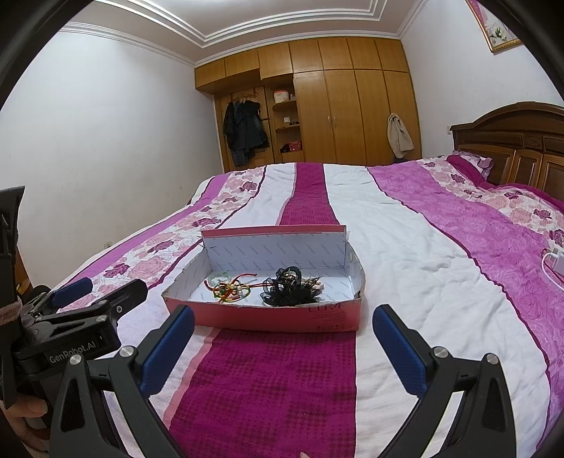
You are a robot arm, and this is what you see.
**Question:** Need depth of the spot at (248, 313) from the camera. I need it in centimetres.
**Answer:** Approximately 24.1 centimetres.

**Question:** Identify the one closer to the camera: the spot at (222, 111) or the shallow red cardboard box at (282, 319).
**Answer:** The shallow red cardboard box at (282, 319).

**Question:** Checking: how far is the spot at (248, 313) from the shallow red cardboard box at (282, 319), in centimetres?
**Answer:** Roughly 4.0 centimetres in a straight line.

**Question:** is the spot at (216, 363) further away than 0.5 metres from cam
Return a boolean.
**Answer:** false

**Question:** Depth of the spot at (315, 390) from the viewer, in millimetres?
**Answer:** I'd say 170 millimetres.

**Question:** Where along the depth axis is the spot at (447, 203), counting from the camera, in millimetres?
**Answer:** I'd estimate 647 millimetres.

